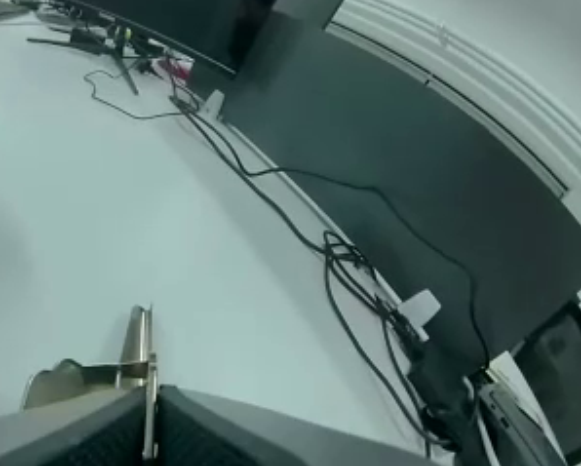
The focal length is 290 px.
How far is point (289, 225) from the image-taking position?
42.1cm

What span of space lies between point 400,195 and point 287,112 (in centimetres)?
24.3

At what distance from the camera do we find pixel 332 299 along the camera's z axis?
13.61 inches

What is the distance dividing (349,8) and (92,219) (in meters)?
4.03

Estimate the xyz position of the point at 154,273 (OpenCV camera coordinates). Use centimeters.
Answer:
(-10.3, 3.2, 20.9)

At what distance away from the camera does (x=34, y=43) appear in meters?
0.41

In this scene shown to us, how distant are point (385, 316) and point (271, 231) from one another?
18.4 centimetres

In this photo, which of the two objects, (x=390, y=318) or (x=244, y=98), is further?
(x=244, y=98)

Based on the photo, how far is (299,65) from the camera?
20.17 inches

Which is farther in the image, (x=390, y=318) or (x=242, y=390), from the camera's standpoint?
(x=390, y=318)

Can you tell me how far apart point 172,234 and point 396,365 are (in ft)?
0.95

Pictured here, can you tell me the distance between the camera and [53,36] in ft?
1.65

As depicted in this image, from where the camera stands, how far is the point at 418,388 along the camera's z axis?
0.33 metres

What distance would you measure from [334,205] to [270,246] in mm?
190

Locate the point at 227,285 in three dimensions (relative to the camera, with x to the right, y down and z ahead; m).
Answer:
(-0.054, 0.047, 0.255)

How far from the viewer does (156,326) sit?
0.18 meters

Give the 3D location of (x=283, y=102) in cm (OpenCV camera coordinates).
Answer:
(-0.2, -23.8, 53.7)

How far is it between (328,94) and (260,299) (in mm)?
374

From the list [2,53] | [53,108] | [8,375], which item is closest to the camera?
[8,375]

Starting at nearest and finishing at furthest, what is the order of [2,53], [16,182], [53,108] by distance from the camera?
[16,182] → [53,108] → [2,53]

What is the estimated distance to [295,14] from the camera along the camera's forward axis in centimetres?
57.8

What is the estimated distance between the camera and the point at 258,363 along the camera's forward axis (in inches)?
8.53

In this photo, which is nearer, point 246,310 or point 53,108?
point 246,310
